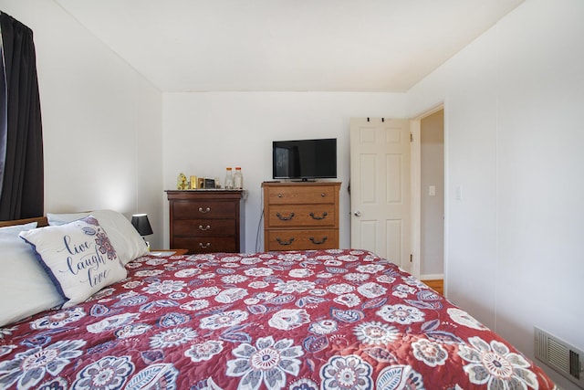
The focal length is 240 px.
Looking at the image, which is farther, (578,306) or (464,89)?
(464,89)

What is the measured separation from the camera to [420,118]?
9.52 feet

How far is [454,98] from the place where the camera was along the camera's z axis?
2201 millimetres

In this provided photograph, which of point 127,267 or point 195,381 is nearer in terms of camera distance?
point 195,381

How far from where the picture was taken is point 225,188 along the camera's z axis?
2807 mm

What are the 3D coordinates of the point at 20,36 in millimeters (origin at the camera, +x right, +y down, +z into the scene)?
(-1526, -892, 1373)

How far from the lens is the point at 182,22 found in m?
1.77

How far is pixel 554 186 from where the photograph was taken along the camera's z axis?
139 cm

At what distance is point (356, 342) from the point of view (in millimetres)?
695

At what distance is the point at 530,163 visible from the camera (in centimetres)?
152

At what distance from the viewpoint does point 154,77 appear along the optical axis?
2664 mm

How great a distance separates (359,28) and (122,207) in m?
2.56

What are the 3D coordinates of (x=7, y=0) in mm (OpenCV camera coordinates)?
(-1606, -1098, 1381)

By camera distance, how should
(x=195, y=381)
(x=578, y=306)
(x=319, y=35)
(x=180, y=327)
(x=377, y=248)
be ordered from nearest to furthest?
(x=195, y=381) → (x=180, y=327) → (x=578, y=306) → (x=319, y=35) → (x=377, y=248)

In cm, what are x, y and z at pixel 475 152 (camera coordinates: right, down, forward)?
(148, -34, 197)

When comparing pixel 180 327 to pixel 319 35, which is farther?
pixel 319 35

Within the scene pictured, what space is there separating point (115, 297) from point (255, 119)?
247 centimetres

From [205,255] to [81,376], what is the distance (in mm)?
1221

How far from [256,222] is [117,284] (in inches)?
77.3

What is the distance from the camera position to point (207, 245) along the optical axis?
2.50 meters

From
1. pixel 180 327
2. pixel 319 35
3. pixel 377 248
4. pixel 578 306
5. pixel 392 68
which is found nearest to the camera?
pixel 180 327

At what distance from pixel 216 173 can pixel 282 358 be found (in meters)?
2.70

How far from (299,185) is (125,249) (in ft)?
5.20
